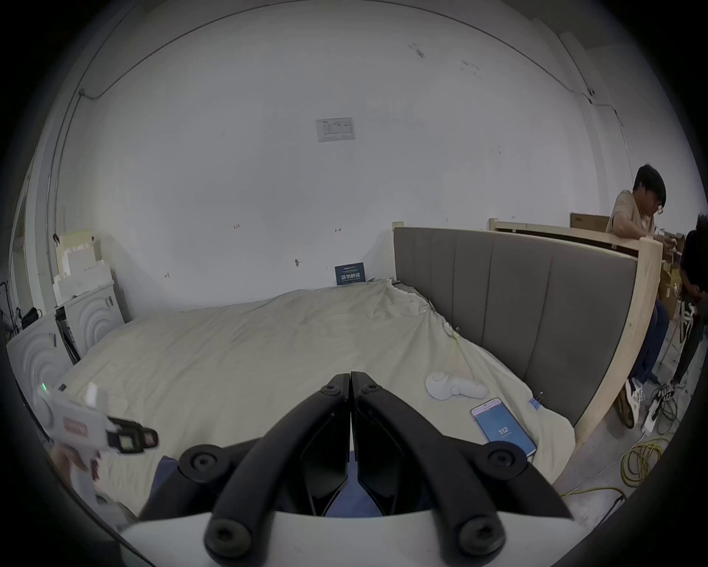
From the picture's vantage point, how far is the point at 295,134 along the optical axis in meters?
1.015

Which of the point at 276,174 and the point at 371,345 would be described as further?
the point at 276,174

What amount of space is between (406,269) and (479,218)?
86.2 cm

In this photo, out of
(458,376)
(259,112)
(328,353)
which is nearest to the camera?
(458,376)

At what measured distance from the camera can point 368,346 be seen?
22.95 inches

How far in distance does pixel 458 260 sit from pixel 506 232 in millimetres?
1117

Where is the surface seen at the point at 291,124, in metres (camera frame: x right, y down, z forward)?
(-0.379, -0.966, 0.991)

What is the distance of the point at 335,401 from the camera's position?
7.7 cm

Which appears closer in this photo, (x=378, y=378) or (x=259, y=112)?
(x=378, y=378)

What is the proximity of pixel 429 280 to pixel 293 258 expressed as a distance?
804 millimetres

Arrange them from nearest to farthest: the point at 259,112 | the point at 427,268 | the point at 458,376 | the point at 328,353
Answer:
the point at 458,376
the point at 328,353
the point at 427,268
the point at 259,112

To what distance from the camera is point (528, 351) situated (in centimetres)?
30.9

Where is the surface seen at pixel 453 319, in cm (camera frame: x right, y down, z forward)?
(31.8, 11.3, 61.9)

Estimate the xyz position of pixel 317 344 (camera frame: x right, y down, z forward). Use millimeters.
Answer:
(-116, 189, 637)

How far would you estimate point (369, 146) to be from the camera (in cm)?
110.4

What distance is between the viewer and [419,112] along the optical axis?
1.063 m

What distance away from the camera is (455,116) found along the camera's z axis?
109.3 centimetres

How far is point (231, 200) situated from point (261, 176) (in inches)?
9.18

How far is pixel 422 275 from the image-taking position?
83.2 centimetres

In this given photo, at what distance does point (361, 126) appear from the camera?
3.470 feet

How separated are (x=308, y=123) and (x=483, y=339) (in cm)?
138.0

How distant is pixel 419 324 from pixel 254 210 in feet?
3.543

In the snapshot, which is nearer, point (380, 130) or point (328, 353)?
point (328, 353)
